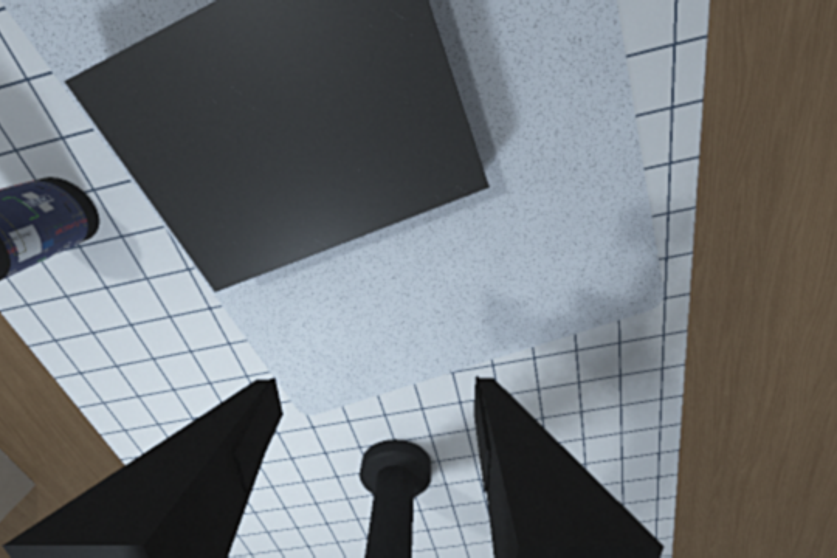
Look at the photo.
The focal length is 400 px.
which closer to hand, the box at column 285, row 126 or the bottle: the box
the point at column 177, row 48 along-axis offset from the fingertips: 19 centimetres
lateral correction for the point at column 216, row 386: left
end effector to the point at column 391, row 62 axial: 19 centimetres
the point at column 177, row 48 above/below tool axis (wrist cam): 13 centimetres up
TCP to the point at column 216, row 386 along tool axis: 25 centimetres
